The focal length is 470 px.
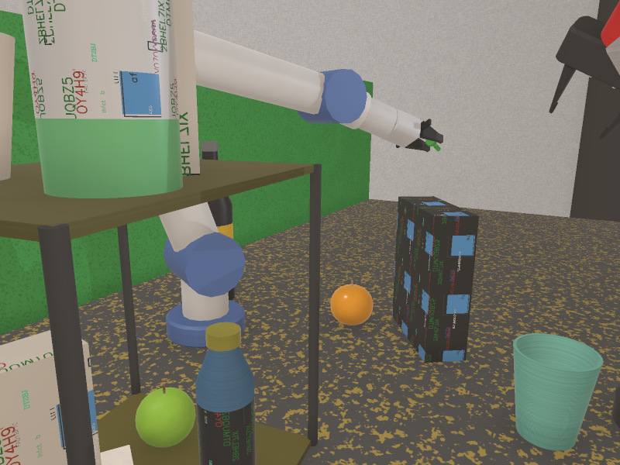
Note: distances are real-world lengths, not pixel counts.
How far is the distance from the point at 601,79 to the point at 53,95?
2.269 feet

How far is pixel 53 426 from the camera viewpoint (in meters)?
0.328

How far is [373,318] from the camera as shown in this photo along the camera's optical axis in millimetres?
837

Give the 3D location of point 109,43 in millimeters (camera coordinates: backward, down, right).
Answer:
(-231, -92, -98)

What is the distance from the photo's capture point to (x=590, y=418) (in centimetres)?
56.1

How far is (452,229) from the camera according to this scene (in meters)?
0.643

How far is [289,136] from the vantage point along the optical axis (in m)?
1.478

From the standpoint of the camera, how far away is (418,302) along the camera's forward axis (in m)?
0.705

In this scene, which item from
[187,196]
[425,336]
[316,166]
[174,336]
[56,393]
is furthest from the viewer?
[174,336]

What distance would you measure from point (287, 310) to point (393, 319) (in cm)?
19.1

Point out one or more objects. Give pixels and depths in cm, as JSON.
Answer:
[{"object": "cup", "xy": [552, 389], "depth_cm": 48.3}, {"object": "box", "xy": [434, 276], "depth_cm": 65.6}, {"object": "bottle", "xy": [225, 400], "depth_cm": 39.7}]

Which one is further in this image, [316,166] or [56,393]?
[316,166]

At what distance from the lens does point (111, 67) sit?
0.766 feet

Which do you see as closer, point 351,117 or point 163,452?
point 163,452

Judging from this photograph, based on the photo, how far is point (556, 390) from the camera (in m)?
0.482

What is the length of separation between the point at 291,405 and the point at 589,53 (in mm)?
610

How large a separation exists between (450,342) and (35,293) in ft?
2.268

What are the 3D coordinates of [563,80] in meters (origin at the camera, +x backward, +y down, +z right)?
(-0.706, -0.227, 0.377)
